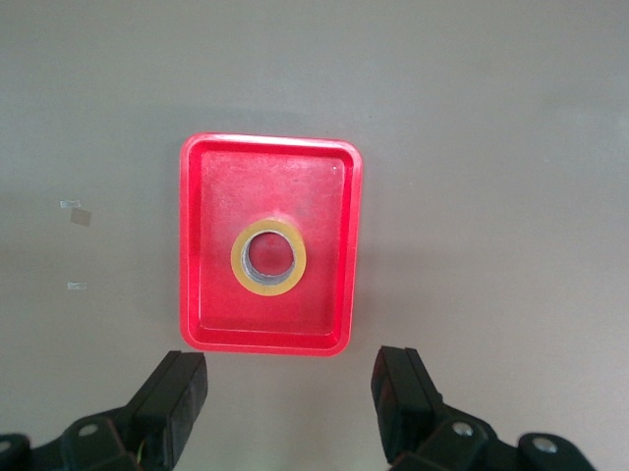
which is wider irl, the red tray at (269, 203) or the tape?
the red tray

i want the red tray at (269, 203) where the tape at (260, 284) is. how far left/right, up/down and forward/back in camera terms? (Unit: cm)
0.9 centimeters left, 12.1 centimeters down, 2.9 centimeters back

